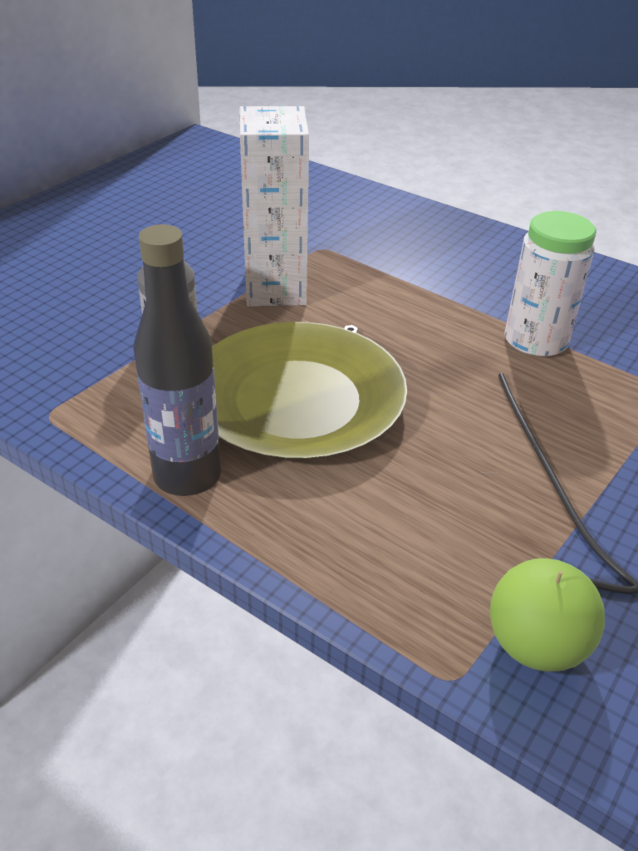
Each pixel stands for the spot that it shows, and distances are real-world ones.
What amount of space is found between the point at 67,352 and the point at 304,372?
24.8 cm

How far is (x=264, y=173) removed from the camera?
829mm

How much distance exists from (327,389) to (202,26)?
11.598 ft

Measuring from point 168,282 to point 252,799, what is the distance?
1.098 metres

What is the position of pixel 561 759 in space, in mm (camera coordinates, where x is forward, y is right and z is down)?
(538, 158, 217)

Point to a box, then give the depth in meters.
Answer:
(275, 204), 0.852 meters

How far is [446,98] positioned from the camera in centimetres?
394.4

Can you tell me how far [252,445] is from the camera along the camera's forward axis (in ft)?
2.392

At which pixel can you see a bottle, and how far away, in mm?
(175,371), 621 mm

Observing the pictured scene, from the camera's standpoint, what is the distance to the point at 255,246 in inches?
34.73

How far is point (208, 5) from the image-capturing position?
12.310 feet

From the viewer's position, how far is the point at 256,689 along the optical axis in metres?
1.559

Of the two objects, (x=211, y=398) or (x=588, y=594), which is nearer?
(x=588, y=594)

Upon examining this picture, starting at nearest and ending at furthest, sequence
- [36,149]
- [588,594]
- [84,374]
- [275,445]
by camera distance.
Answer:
[588,594] < [275,445] < [84,374] < [36,149]

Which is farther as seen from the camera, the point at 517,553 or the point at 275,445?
the point at 275,445

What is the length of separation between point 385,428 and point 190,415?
18.8cm

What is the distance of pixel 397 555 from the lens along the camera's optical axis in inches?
26.13

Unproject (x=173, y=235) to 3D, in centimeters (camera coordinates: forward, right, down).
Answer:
(57.8, -10.2, -13.3)

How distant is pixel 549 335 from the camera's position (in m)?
0.847
